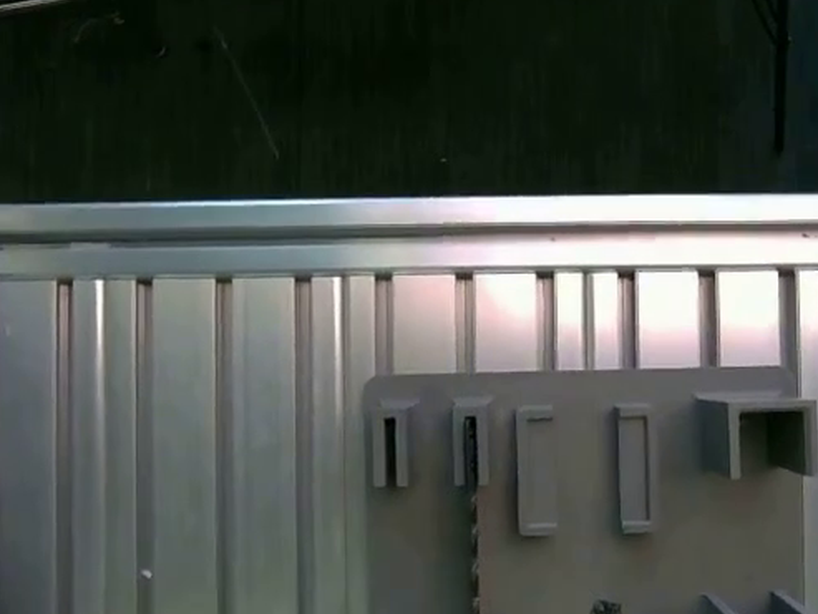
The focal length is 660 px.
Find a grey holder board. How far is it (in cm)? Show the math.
Position in the image: (649, 533)
Endpoints: (371, 564), (802, 554)
Size in the image = √((802 - 371)² + (564 - 554)²) = 431 px
Actual size ≈ 20.8 cm
Distance = focal length × actual size / size in the image = 660 × 20.8 / 431 = 31.9 cm
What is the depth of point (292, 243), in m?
0.33
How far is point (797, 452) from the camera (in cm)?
28.7
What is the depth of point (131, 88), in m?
1.14
